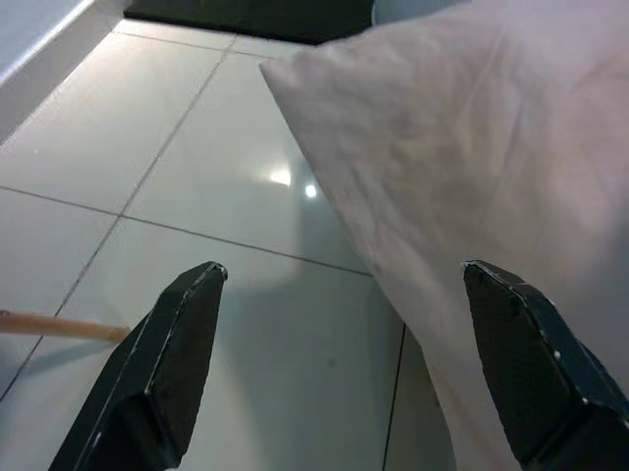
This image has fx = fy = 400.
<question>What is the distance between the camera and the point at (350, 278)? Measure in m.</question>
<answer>It's roughly 0.768 m from the lens.</answer>
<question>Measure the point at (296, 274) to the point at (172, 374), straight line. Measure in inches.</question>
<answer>approx 27.3 in</answer>
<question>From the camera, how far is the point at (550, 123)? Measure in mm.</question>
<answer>About 217 mm.</answer>
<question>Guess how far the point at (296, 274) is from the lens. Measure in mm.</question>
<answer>Roughly 765 mm.</answer>
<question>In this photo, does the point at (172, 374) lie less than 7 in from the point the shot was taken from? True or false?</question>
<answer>True.</answer>
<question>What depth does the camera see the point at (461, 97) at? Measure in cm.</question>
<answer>Roughly 25.0 cm from the viewpoint.</answer>
